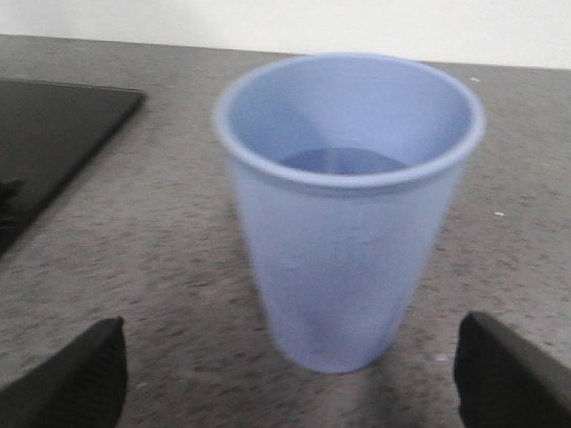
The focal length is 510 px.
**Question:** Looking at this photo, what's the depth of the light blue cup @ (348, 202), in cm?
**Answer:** Approximately 13.5 cm.

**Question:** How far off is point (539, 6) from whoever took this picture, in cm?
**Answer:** Approximately 38.8 cm.

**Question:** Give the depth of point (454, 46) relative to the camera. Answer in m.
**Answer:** Approximately 0.420 m.

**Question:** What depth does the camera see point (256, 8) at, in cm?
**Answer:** Approximately 43.7 cm.

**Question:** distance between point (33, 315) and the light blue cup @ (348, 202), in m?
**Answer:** Approximately 0.173 m.

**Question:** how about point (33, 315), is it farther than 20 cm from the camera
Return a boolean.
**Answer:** True

